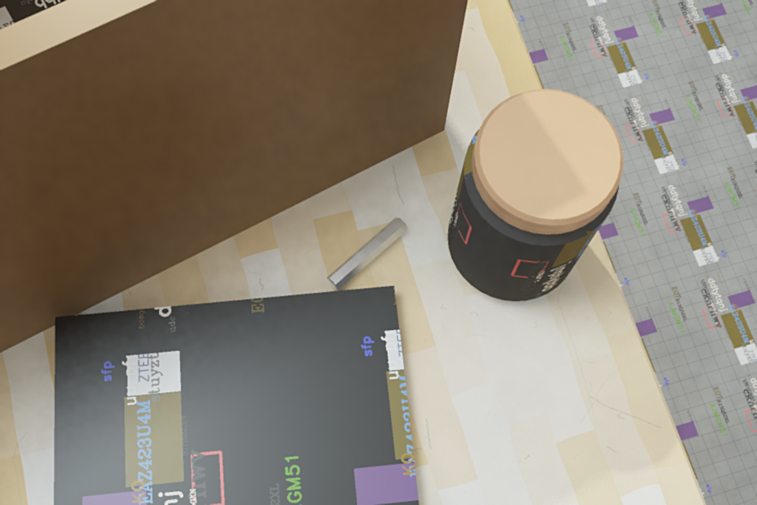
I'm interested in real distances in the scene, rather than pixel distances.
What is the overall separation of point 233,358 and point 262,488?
0.066 metres

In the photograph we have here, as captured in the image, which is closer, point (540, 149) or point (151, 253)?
point (540, 149)

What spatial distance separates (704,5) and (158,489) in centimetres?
134.3

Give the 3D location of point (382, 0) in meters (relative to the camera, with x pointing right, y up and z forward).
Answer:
(0.002, 0.101, 0.385)

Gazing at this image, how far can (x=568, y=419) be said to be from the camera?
491mm

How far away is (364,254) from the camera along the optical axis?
509mm

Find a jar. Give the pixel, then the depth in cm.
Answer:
[533,193], 40.8 cm

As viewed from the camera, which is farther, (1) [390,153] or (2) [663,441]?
(1) [390,153]

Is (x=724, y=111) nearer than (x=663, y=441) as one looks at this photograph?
No

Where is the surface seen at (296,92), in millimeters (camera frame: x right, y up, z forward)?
(-35, 69, 416)

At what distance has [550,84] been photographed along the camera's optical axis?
1.484 metres

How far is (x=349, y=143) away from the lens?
49.2 cm

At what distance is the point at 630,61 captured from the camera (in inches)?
59.05

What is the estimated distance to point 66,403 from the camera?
47.7 centimetres

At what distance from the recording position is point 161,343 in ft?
1.600

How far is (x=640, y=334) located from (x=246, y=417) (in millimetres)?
982

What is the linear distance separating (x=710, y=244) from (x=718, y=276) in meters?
0.050

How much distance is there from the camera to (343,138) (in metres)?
0.482
